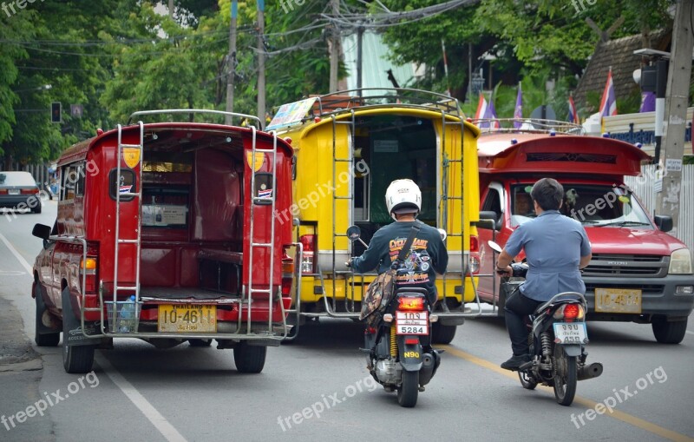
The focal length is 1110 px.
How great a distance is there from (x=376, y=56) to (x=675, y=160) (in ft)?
111

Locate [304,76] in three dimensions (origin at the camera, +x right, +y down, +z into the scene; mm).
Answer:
(-1605, -5384, 41531)

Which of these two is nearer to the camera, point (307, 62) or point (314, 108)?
point (314, 108)

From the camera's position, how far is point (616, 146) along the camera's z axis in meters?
14.1

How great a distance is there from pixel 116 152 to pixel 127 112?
1758 inches

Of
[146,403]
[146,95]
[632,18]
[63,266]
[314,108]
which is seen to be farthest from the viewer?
[146,95]

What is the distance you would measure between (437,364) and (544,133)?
26.2 ft

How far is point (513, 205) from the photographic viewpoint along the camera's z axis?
46.8 ft

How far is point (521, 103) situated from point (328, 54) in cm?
1100

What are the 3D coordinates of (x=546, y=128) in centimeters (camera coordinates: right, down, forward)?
(339, -156, 1883)

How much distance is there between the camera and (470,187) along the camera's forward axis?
12.1m

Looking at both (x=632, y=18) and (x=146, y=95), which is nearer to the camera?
(x=632, y=18)

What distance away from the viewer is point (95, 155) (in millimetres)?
9445

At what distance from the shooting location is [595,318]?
12.7 meters

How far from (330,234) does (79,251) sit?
2.82 m

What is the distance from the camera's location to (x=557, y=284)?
8.95 metres

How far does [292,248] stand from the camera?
40.1 ft

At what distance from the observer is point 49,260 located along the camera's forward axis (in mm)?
11219

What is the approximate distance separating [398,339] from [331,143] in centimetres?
360

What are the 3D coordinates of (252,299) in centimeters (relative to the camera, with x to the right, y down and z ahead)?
(-82, 68, 970)

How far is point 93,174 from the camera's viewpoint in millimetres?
9461

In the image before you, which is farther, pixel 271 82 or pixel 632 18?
pixel 271 82

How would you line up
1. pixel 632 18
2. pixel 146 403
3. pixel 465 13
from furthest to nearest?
pixel 465 13 > pixel 632 18 > pixel 146 403
